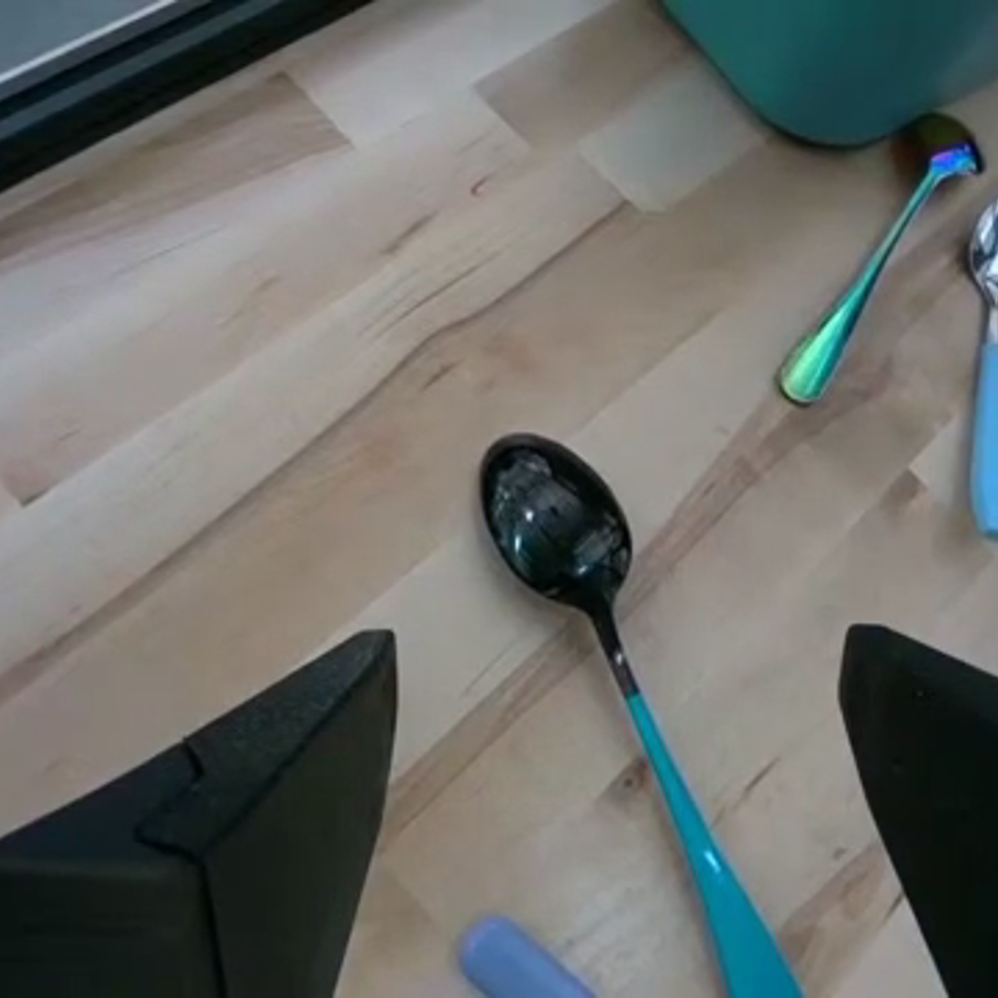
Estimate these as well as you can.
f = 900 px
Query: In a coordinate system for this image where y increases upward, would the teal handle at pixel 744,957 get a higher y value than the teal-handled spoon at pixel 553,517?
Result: No.
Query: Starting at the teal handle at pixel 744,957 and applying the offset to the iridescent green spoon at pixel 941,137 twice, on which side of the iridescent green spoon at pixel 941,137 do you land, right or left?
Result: Right.
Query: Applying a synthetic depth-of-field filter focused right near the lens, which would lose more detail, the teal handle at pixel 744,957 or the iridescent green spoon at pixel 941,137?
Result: The iridescent green spoon.
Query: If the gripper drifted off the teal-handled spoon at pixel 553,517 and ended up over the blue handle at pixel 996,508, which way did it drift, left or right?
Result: Right.
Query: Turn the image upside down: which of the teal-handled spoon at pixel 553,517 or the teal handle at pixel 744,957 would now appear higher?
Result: The teal handle.
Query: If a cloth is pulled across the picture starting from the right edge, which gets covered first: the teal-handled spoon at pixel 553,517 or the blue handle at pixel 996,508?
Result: The blue handle.
